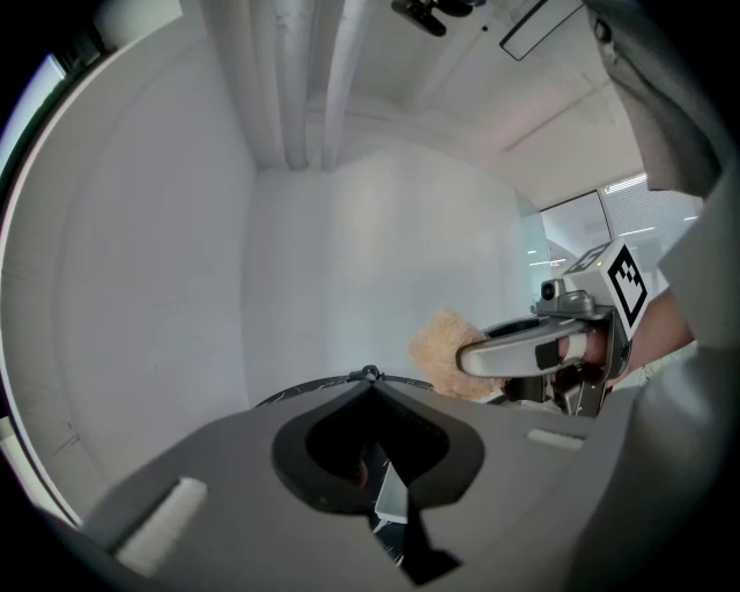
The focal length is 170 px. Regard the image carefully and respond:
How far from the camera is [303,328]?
101.0 centimetres

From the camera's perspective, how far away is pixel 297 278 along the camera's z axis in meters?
1.027

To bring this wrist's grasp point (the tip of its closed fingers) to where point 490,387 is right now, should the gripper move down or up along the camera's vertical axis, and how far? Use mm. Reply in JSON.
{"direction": "down", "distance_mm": 21}

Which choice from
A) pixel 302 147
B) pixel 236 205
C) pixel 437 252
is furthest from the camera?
pixel 437 252

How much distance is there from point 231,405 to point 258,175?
4.940ft

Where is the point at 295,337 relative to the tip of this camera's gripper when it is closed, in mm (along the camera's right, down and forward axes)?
(-459, 199, 886)

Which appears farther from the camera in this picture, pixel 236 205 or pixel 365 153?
pixel 365 153

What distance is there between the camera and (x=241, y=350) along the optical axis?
90.0cm

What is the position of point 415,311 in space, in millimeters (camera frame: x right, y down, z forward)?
(319, 112, 1184)

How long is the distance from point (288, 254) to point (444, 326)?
3.587 ft

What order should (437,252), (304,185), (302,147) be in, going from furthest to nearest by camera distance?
1. (437,252)
2. (304,185)
3. (302,147)

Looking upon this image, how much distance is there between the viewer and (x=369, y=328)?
3.602ft

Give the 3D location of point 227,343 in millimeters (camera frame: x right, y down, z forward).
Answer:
(-753, 256, 753)

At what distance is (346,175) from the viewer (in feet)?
3.804

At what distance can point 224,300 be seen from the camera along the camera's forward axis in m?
0.758

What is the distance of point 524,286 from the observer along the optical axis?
1.575m

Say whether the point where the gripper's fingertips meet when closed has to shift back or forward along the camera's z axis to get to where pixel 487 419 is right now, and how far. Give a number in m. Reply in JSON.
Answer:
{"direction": "back", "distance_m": 0.060}

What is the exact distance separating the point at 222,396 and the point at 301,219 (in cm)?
111.8

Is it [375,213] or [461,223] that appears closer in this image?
[375,213]

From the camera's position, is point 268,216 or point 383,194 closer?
point 268,216

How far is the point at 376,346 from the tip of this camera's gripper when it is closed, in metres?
1.027

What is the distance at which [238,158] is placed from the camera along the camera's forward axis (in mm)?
706

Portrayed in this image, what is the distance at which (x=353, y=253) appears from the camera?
1117mm

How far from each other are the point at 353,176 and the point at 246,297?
1.138m

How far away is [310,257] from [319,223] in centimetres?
24.1

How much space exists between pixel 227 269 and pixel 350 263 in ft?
2.384

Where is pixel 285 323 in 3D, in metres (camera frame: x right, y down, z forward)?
(-0.513, 0.168, 0.989)
